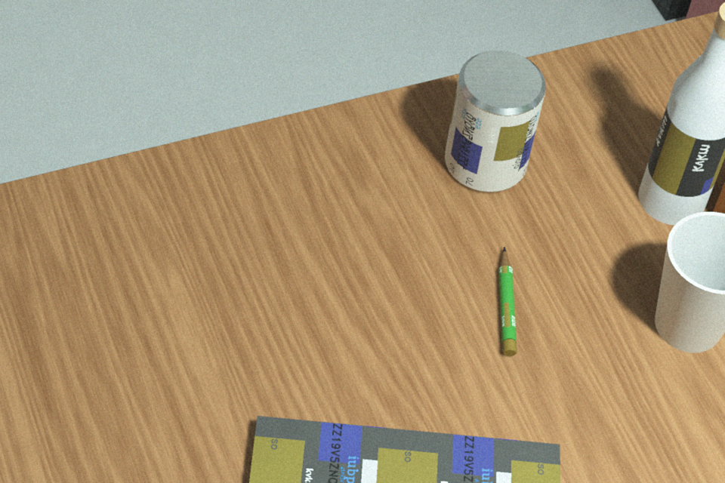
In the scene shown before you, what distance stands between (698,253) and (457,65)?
57.00 inches

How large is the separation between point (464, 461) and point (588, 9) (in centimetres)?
172.7

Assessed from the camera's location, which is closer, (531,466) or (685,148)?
(531,466)

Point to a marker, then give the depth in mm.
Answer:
(507,306), 1368 mm

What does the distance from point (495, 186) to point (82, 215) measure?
357mm

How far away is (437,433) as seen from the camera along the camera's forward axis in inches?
50.69

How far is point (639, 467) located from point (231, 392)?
32.7 centimetres

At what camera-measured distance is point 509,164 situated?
1423mm

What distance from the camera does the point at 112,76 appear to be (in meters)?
2.695

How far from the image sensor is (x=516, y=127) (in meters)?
1.385

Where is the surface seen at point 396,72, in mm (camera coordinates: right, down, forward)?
(57, -282, 2749)

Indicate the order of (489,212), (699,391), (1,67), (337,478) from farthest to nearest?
(1,67), (489,212), (699,391), (337,478)

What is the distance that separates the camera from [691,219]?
1.324 metres

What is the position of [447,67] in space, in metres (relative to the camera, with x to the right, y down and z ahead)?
(0.142, -0.291, 2.764)

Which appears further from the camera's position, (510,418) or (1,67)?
(1,67)

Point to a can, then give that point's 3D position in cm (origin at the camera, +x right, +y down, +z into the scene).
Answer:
(494, 120), at (11.0, -10.1, 137.5)

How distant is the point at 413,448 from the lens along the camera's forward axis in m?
1.278

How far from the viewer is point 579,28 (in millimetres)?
2843

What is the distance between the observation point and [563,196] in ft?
4.786
